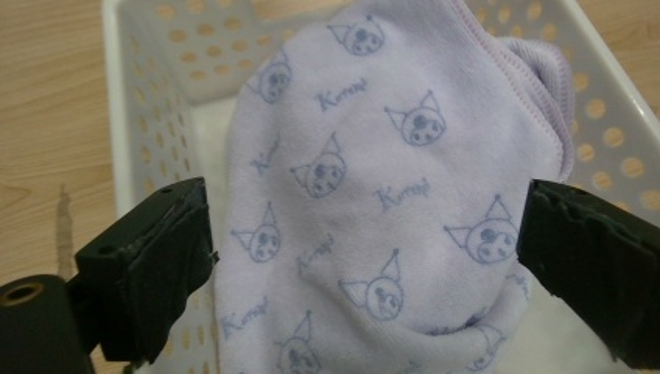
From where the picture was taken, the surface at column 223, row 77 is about 8.4 inches away.
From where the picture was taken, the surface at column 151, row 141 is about 5.9 inches away.
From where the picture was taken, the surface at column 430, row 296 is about 5.1 inches away.
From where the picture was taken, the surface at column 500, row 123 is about 6.0 inches away.
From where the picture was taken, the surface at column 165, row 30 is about 6.9 inches away.
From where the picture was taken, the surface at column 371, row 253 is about 5.1 inches away.
